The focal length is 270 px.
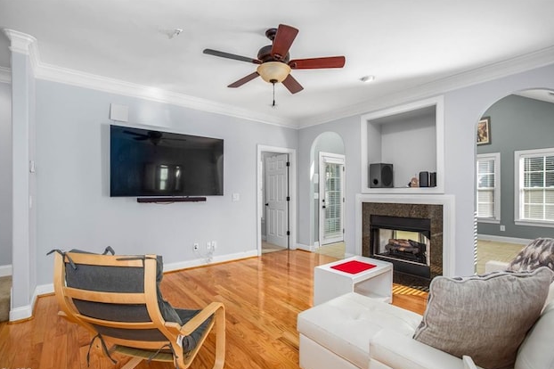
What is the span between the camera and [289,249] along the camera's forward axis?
5.67m

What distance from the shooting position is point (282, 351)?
2.07 metres

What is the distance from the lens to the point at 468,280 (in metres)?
1.10

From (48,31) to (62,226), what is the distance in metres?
2.14

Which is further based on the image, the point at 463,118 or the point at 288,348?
the point at 463,118

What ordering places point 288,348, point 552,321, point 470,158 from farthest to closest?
point 470,158, point 288,348, point 552,321

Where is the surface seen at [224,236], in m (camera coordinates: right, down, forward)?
(-0.92, 0.91, 4.62)

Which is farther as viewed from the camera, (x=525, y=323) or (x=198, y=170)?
(x=198, y=170)

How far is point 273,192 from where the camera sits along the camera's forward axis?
20.2 feet

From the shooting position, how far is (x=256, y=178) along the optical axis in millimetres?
5055

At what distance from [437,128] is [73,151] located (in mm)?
4766

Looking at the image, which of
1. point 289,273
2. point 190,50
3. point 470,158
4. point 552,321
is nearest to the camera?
point 552,321

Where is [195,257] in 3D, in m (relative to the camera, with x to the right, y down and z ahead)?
(-1.31, 1.17, 4.30)

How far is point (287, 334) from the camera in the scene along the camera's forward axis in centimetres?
231

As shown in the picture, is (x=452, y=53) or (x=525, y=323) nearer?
(x=525, y=323)

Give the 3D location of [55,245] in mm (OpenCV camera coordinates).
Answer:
(-2665, 737, 3224)

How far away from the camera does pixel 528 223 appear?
233 inches

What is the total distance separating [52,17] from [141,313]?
261 cm

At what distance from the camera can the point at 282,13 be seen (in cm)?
221

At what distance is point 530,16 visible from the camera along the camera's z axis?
225 cm

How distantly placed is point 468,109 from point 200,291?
13.4ft

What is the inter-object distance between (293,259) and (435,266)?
2243mm

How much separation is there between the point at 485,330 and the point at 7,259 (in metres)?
5.14
